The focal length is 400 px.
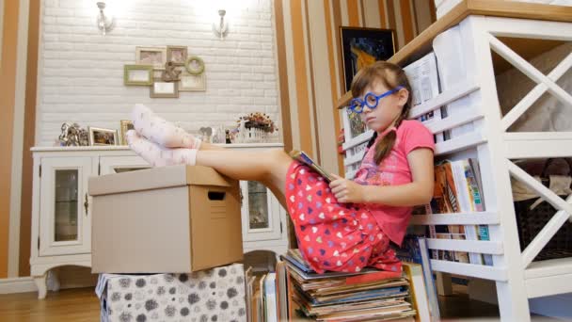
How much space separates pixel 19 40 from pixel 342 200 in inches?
118

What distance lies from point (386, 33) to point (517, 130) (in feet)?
8.34

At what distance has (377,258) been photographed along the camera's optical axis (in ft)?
4.01

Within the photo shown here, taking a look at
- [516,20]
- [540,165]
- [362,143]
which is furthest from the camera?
[362,143]

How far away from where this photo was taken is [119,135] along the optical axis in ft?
9.85

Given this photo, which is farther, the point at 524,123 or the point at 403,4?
the point at 403,4

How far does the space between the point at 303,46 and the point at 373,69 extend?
223cm

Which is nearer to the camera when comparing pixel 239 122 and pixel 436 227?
pixel 436 227

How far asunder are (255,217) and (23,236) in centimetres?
164

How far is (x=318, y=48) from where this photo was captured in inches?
138

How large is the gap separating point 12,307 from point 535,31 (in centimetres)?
263

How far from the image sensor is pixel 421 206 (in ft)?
4.35

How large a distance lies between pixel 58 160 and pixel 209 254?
72.8 inches

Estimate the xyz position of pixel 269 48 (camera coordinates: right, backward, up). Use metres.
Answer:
(-0.14, -3.44, 0.97)

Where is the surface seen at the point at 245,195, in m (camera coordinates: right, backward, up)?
(-0.28, -2.77, -0.24)

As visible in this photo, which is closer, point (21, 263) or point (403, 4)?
point (21, 263)

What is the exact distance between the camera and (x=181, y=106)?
10.4 ft

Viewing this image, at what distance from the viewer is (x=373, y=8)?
12.2 ft

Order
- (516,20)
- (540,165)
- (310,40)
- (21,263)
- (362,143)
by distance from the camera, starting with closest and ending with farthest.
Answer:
(516,20) < (540,165) < (362,143) < (21,263) < (310,40)

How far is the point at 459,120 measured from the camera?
1093 millimetres

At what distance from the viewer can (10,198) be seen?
2803 millimetres

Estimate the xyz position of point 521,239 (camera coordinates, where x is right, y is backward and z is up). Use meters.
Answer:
(0.72, -1.21, -0.24)

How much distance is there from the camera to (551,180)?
3.94ft
